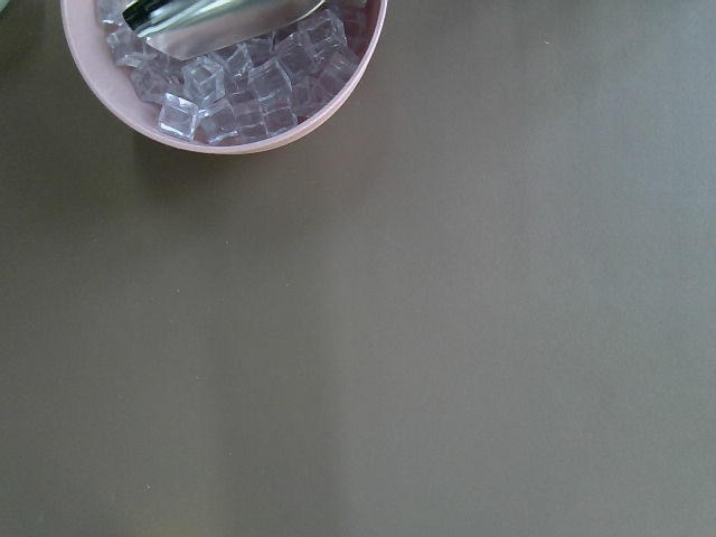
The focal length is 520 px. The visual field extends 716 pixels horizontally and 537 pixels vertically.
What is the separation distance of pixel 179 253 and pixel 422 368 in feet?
0.698

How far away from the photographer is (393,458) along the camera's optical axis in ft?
1.324

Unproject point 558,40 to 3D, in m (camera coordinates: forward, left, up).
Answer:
(0.397, -0.153, 0.174)

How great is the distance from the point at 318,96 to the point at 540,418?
0.289 m

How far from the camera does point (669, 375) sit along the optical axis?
0.392 meters

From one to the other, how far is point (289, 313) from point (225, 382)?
0.075 metres

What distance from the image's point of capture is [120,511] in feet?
1.364

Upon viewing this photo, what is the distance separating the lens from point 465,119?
40.1cm

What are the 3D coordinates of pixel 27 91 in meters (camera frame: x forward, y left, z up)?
(0.421, 0.271, 0.144)

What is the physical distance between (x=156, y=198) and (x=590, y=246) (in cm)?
34.2

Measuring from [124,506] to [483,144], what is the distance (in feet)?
1.329

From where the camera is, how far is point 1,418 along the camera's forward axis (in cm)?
42.1

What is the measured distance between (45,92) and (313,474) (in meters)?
0.377

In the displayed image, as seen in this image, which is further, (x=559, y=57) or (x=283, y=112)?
(x=559, y=57)

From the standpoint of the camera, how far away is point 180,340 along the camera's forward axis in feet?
1.356

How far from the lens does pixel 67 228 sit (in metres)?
0.419

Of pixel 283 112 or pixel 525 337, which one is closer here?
pixel 283 112

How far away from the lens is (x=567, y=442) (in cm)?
39.6

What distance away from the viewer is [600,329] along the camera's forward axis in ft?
1.295

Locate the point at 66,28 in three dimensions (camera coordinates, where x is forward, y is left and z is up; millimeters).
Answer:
(320, 182, 148)

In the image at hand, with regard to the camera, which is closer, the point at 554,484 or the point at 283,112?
the point at 283,112
